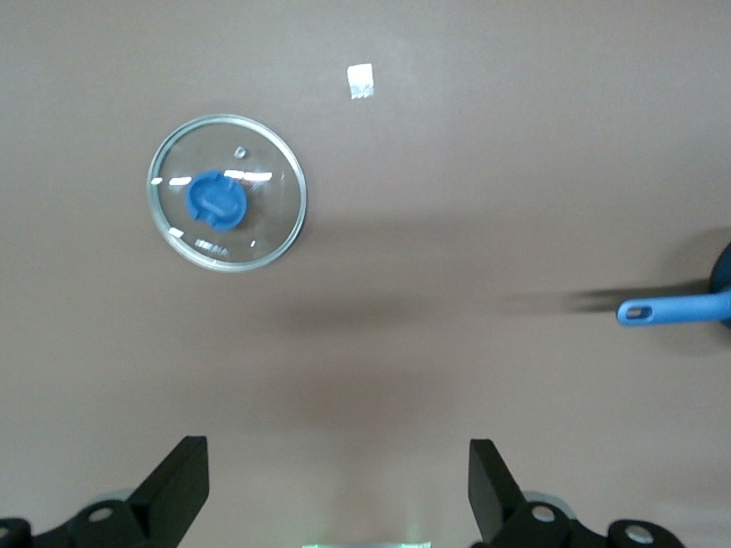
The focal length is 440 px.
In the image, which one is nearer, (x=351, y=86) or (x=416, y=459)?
(x=351, y=86)

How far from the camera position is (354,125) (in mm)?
475

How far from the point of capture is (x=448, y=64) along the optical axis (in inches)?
18.13

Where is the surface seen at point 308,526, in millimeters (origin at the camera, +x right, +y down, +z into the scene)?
(-88, 364, 645)

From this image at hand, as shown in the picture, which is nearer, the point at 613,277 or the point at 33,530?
the point at 613,277

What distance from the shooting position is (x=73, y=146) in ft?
1.54

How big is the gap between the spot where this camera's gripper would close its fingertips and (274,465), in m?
0.50

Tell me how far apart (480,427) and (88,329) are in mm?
518

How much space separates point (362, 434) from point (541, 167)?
406mm

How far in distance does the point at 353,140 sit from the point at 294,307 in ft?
0.68

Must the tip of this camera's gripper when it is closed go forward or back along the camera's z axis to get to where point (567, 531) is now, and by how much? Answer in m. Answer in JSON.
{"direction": "back", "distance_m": 0.067}

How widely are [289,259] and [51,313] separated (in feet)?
0.97

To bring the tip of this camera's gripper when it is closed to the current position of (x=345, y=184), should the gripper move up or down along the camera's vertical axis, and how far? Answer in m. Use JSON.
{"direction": "up", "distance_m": 0.168}

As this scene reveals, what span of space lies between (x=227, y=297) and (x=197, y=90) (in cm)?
23.0

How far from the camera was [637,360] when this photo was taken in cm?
58.1

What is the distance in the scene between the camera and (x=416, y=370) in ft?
1.88

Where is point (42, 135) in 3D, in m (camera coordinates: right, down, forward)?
(-0.345, -0.152, 0.464)

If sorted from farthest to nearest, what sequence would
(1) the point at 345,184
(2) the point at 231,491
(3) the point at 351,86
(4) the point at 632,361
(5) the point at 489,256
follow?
(2) the point at 231,491, (4) the point at 632,361, (5) the point at 489,256, (1) the point at 345,184, (3) the point at 351,86

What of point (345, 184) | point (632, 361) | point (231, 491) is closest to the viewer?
point (345, 184)

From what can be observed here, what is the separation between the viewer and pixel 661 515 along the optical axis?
66.3 cm

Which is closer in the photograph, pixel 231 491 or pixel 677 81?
pixel 677 81

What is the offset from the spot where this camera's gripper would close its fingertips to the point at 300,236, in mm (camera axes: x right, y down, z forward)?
(-68, -111, 347)

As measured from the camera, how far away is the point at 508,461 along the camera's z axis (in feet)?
2.04

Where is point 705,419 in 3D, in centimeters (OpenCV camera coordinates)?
(47.1, 19.7, 61.4)

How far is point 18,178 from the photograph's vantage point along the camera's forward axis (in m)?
0.48

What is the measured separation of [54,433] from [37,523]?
0.16m

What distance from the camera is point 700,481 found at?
0.65 metres
